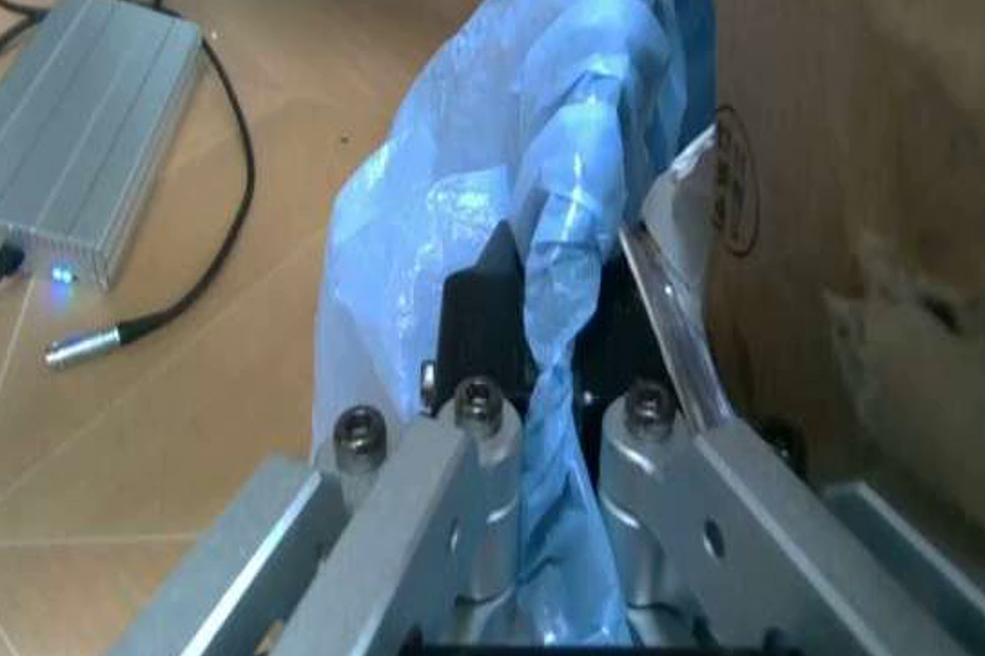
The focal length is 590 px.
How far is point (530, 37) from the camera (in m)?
0.144
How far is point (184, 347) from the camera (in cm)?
50.5
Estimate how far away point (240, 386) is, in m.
0.503
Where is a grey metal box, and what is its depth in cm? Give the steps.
Position in the image: (66, 160)
Endpoints: (16, 239), (120, 0)
Apparent span = sqrt((120 - 16)**2 + (239 - 0)**2) = 261 px
Physical span ~ 24.2 cm
Depth = focal length * physical span / apparent span = 590 * 24.2 / 261 = 54.7 cm
